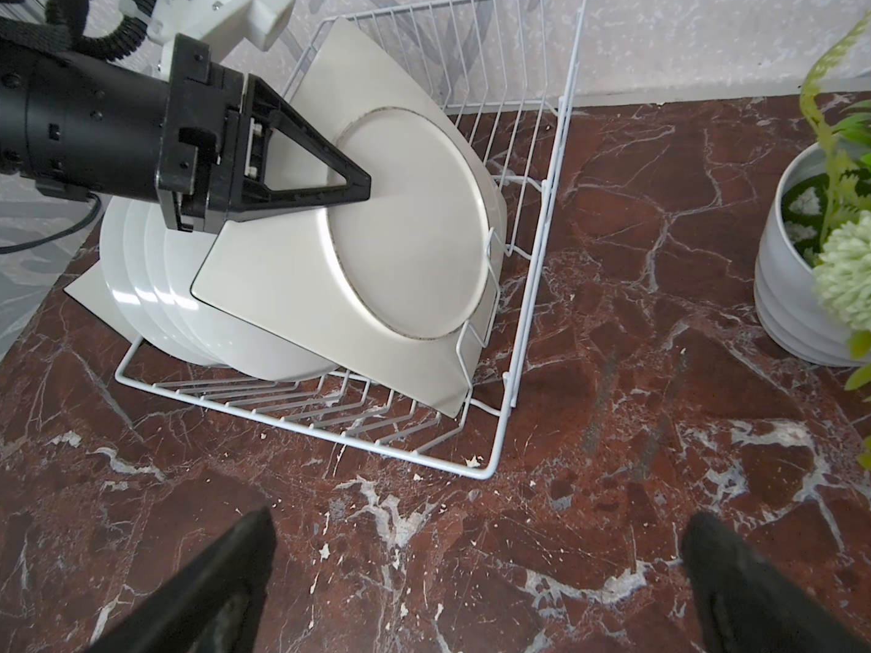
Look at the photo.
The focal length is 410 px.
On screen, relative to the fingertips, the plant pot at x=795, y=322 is higher.
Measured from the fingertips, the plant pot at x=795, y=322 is 11.1in away.
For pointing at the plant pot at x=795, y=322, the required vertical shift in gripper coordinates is down.
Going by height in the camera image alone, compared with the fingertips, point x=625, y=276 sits higher.
